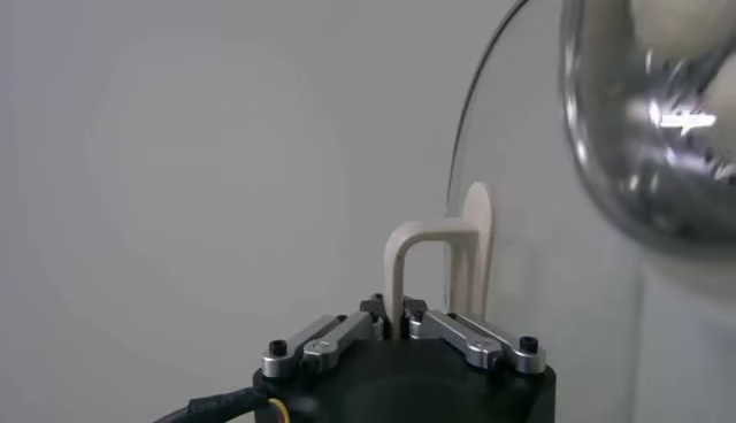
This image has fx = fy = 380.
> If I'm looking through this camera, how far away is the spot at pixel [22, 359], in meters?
0.659 m
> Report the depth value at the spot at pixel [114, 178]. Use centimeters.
59.8 cm
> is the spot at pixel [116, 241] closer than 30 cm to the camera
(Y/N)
N
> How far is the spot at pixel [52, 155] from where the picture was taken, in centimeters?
60.3 cm
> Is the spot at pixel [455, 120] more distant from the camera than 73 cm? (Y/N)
N
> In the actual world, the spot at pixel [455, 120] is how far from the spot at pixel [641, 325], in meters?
0.413 m
